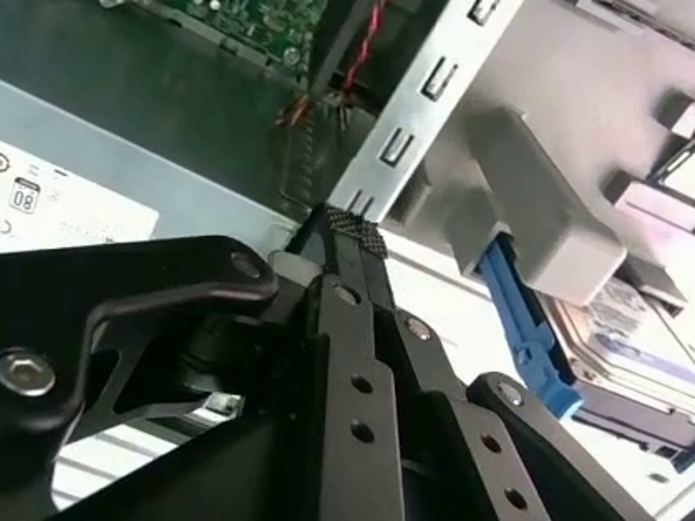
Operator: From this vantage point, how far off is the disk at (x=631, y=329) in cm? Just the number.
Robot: 32.1
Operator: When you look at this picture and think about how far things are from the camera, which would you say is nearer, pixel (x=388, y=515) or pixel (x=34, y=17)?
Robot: pixel (x=388, y=515)
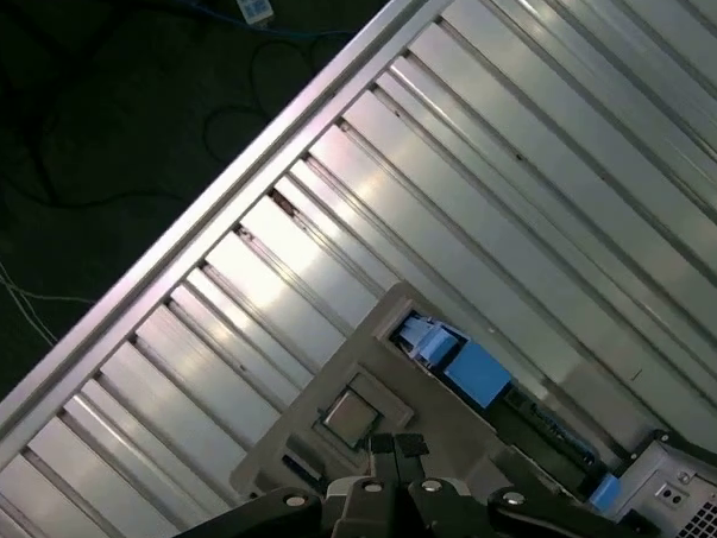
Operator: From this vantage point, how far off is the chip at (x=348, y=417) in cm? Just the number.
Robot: 35.7
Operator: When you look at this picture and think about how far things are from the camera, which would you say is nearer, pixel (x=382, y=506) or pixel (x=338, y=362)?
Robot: pixel (x=382, y=506)
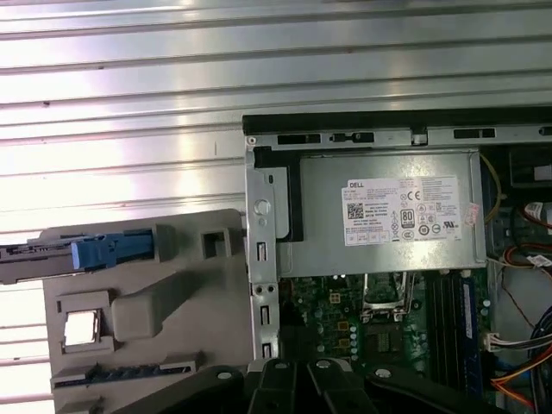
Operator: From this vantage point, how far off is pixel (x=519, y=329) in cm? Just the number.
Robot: 37.8
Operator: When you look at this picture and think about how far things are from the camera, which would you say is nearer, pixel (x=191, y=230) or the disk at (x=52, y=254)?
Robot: disk at (x=52, y=254)
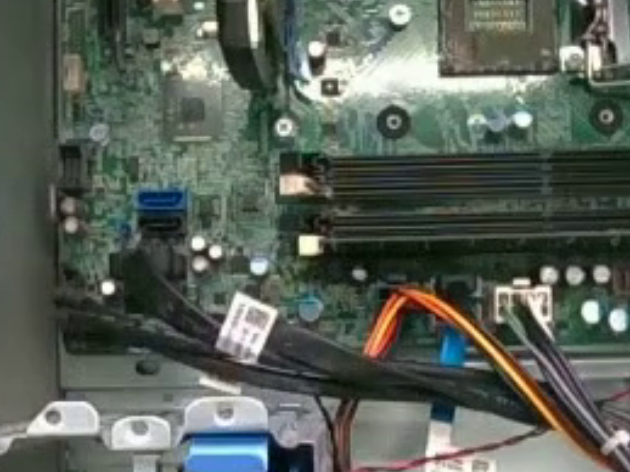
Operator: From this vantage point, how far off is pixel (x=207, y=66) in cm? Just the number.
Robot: 35.3
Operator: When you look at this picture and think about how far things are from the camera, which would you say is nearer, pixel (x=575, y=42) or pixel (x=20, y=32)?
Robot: pixel (x=20, y=32)
